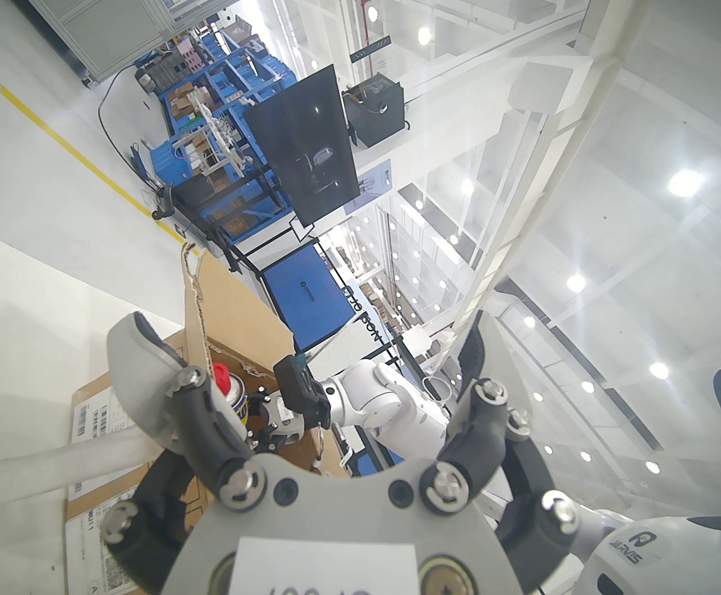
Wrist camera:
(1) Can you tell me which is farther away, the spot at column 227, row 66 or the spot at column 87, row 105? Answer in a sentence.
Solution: I'd go with the spot at column 227, row 66.
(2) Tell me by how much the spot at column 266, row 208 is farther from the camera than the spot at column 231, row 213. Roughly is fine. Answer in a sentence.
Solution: I'd say 0.5 metres.
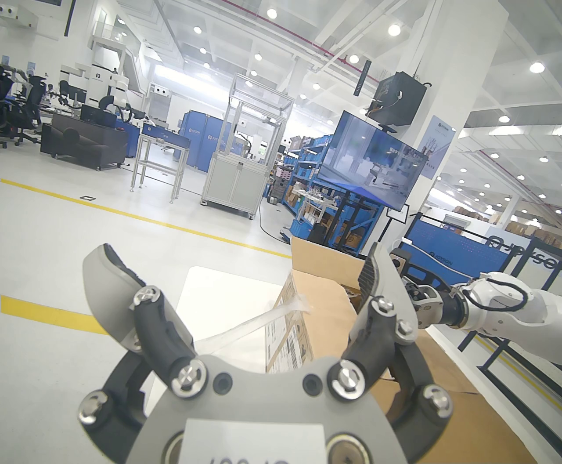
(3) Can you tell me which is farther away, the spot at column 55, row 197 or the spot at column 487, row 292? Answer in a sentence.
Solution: I'd go with the spot at column 55, row 197.
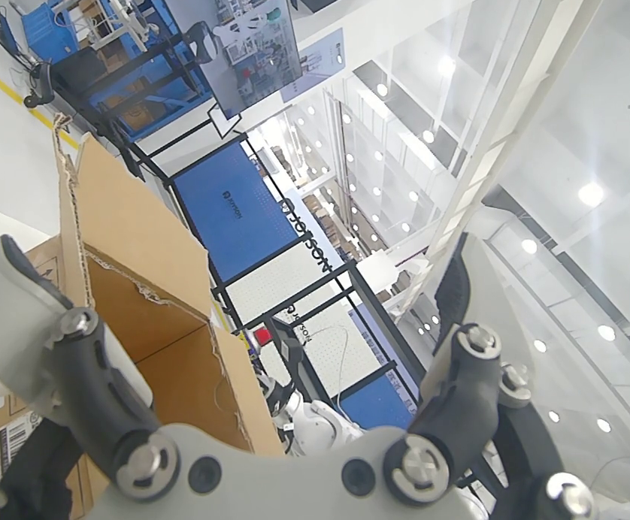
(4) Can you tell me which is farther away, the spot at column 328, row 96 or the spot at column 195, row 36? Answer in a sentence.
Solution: I'd go with the spot at column 328, row 96.
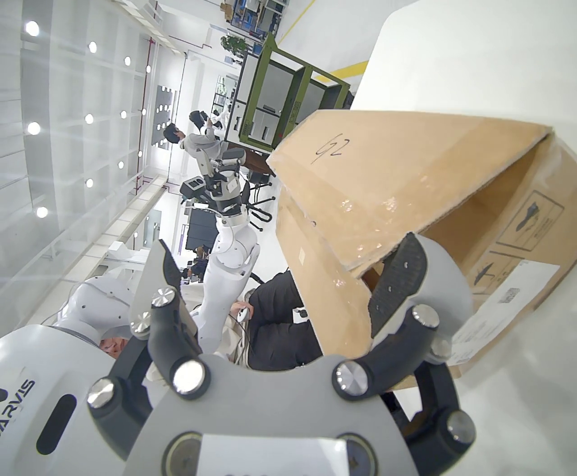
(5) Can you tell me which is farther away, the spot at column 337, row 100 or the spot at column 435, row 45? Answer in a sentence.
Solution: I'd go with the spot at column 337, row 100.
